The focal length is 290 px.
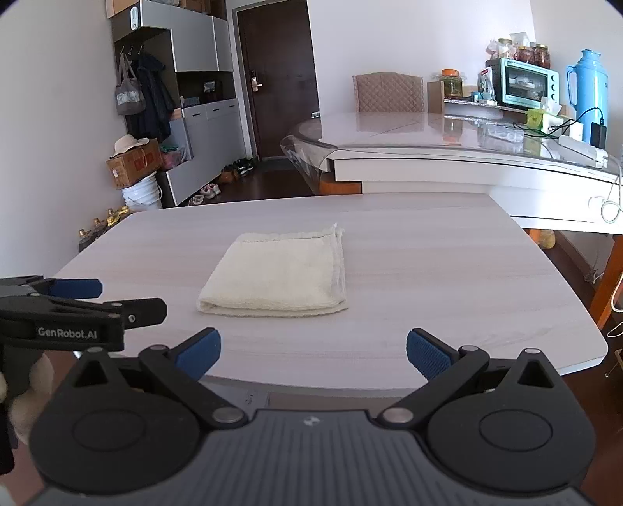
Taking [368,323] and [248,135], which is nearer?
[368,323]

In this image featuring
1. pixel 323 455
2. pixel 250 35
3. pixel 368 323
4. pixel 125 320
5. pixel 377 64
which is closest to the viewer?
pixel 323 455

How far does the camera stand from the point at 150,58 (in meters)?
1.776

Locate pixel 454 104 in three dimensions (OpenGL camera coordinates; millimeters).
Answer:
(894, 1003, -1462)

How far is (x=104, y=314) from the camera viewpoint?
0.127 m

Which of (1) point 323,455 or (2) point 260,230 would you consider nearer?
(1) point 323,455

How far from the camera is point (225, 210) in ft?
1.742

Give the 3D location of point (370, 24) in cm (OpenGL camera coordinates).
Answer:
(38.2, 156.8, -138.0)

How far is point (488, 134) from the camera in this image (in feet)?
1.766

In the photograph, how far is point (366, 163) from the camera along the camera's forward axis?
477 mm

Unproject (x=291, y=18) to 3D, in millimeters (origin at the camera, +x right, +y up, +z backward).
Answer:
(-262, 2987, -2568)

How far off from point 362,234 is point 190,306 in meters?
0.239

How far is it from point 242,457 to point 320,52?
209.6cm

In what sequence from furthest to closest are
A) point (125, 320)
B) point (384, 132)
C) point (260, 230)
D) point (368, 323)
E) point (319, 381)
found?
1. point (384, 132)
2. point (260, 230)
3. point (368, 323)
4. point (319, 381)
5. point (125, 320)

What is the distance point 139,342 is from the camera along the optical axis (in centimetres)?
25.0

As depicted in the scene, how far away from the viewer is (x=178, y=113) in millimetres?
2122

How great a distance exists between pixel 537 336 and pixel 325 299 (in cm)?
20.5

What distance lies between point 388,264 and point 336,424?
28.4 centimetres

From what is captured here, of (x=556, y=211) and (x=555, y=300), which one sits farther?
(x=556, y=211)

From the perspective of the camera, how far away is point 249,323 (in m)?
0.264

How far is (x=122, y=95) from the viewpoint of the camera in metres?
1.651

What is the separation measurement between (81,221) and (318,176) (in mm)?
1924

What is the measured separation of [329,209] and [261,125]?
11.385 feet
